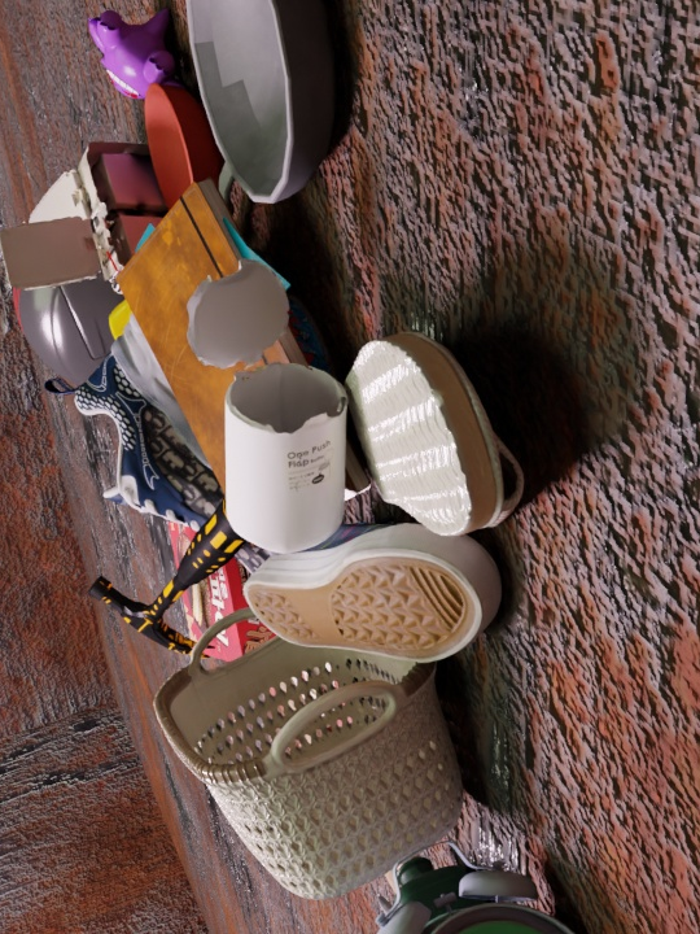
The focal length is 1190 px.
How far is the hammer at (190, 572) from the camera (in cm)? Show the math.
Edge pixels: (90, 594), (225, 513)
True span across the line of sight ≈ 12.8 cm
Span in pixels = √((225 − 90)² + (594 − 513)²) = 157 px
Depth = focal length × true span ÷ span in pixels = 1190 × 12.8 ÷ 157 = 97.0 cm
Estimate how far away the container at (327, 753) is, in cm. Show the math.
Edge pixels: (232, 612), (415, 854)
True span across the line of sight ≈ 21.9 cm
Span in pixels = √((415 − 232)² + (854 − 612)²) = 303 px
Depth = focal length × true span ÷ span in pixels = 1190 × 21.9 ÷ 303 = 86.0 cm
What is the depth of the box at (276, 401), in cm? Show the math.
Edge pixels: (244, 258), (306, 550)
True span across the line of sight ≈ 18.4 cm
Span in pixels = √((306 − 244)² + (550 − 258)²) = 299 px
Depth = focal length × true span ÷ span in pixels = 1190 × 18.4 ÷ 299 = 73.2 cm
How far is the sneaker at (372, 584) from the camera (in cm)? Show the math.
Edge pixels: (253, 573), (499, 607)
True span across the line of sight ≈ 15.9 cm
Span in pixels = √((499 − 253)² + (607 − 573)²) = 248 px
Depth = focal length × true span ÷ span in pixels = 1190 × 15.9 ÷ 248 = 76.3 cm
